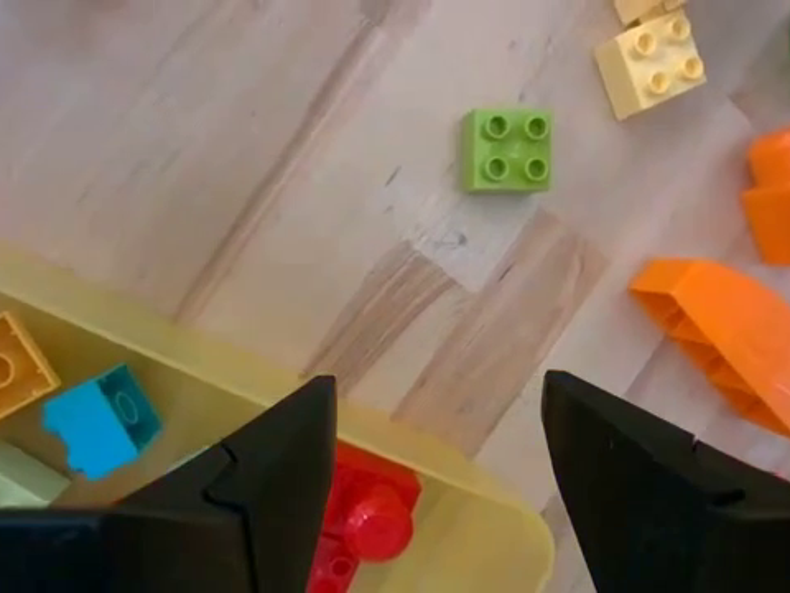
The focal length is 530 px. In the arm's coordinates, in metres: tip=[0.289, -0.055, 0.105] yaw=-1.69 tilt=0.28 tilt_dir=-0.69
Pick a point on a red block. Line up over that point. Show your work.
Red block: pixel (377, 488)
Spot straight below the gripper: (376, 314)
Offset right in the image ≈ -0.005 m
Offset up in the image ≈ -0.063 m
Image right, in the arm's axes = (cos(yaw), sin(yaw)) = (cos(-1.69), sin(-1.69)) = (-0.119, -0.993)
Image up, in the arm's axes = (-sin(yaw), cos(yaw)) = (0.993, -0.119)
Move = offset right * image right + offset up * image up = -0.005 * (-0.119, -0.993) + (-0.063) * (0.993, -0.119) = (-0.062, 0.012) m
Goal = tip + move = (0.289, -0.055) + (-0.062, 0.012) = (0.227, -0.043) m
Distance to move = sqrt((-0.062)^2 + 0.012^2) = 0.063 m
Lined up already (within 0.02 m)? 0.063 >= 0.02, so no
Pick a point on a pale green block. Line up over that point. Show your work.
Pale green block: pixel (4, 478)
Spot straight below the gripper: (376, 314)
Offset right in the image ≈ -0.140 m
Offset up in the image ≈ -0.054 m
Image right, in the arm's axes = (cos(yaw), sin(yaw)) = (cos(-1.69), sin(-1.69)) = (-0.119, -0.993)
Image up, in the arm's axes = (-sin(yaw), cos(yaw)) = (0.993, -0.119)
Move = offset right * image right + offset up * image up = -0.140 * (-0.119, -0.993) + (-0.054) * (0.993, -0.119) = (-0.037, 0.145) m
Goal = tip + move = (0.289, -0.055) + (-0.037, 0.145) = (0.252, 0.090) m
Distance to move = sqrt((-0.037)^2 + 0.145^2) = 0.150 m
Lined up already (within 0.02 m)? 0.150 >= 0.02, so no
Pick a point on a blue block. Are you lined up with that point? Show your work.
Blue block: pixel (102, 419)
Spot straight below the gripper: (376, 314)
Offset right in the image ≈ -0.101 m
Offset up in the image ≈ -0.030 m
Image right, in the arm's axes = (cos(yaw), sin(yaw)) = (cos(-1.69), sin(-1.69)) = (-0.119, -0.993)
Image up, in the arm's axes = (-sin(yaw), cos(yaw)) = (0.993, -0.119)
Move = offset right * image right + offset up * image up = -0.101 * (-0.119, -0.993) + (-0.030) * (0.993, -0.119) = (-0.018, 0.104) m
Goal = tip + move = (0.289, -0.055) + (-0.018, 0.104) = (0.271, 0.049) m
Distance to move = sqrt((-0.018)^2 + 0.104^2) = 0.106 m
Lined up (within 0.02 m)? 0.106 >= 0.02, so no
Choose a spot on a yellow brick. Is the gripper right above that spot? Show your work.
Yellow brick: pixel (650, 66)
Spot straight below the gripper: (376, 314)
Offset right in the image ≈ 0.110 m
Offset up in the image ≈ 0.100 m
Image right, in the arm's axes = (cos(yaw), sin(yaw)) = (cos(-1.69), sin(-1.69)) = (-0.119, -0.993)
Image up, in the arm's axes = (-sin(yaw), cos(yaw)) = (0.993, -0.119)
Move = offset right * image right + offset up * image up = 0.110 * (-0.119, -0.993) + 0.100 * (0.993, -0.119) = (0.086, -0.121) m
Goal = tip + move = (0.289, -0.055) + (0.086, -0.121) = (0.375, -0.176) m
Distance to move = sqrt(0.086^2 + (-0.121)^2) = 0.148 m
Lined up (within 0.02 m)? 0.148 >= 0.02, so no
